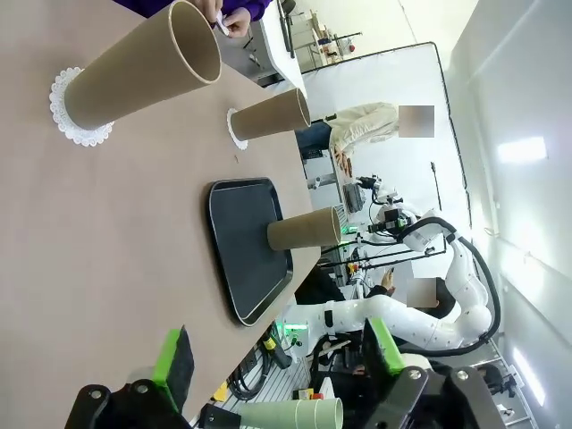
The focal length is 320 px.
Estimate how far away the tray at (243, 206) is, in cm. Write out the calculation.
Physical size ≈ 26.2 cm
Edges: (235, 180), (266, 308)
Size in pixels = √((266 − 235)² + (308 − 180)²) = 132 px
Distance from the camera = focal length × physical size ÷ size in pixels = 320 × 26.2 ÷ 132 = 63.5 cm
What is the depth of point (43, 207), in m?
0.238
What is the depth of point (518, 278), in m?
3.054
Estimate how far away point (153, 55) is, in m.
0.222
